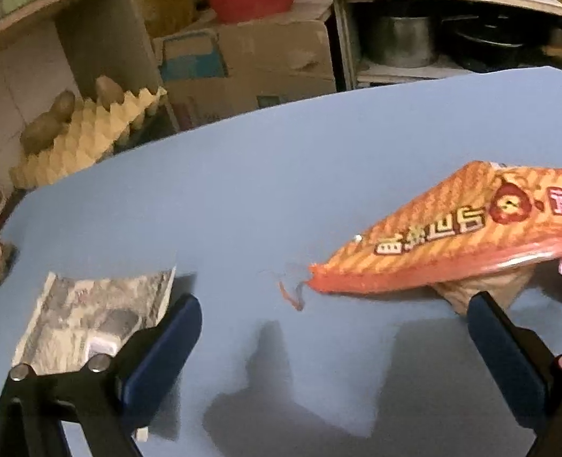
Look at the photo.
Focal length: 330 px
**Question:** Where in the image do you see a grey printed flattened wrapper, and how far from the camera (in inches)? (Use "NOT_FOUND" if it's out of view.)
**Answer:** (97,312), 6.2 in

